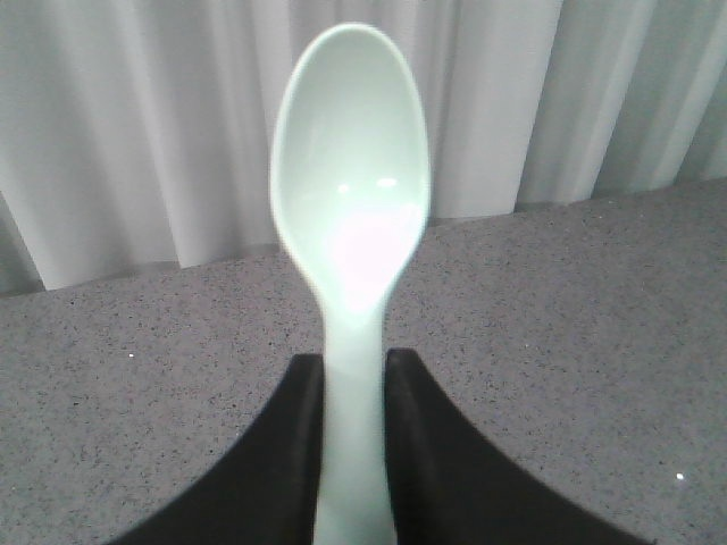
Prompt: Compare the depth of the spot at (47, 451) and the spot at (250, 194). Which is farther?
Response: The spot at (250, 194)

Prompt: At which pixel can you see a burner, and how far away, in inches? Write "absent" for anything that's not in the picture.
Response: absent

Prompt: What's the z-distance of the white curtain near (138, 136) from the camera, in inches? Write "absent" for anything that's not in the picture.
Response: 23.1 in

Prompt: The spot at (180, 70) and the spoon near (353, 204): which of them is farther from the lens? Write "absent" for anything that's not in the picture.
Response: The spot at (180, 70)

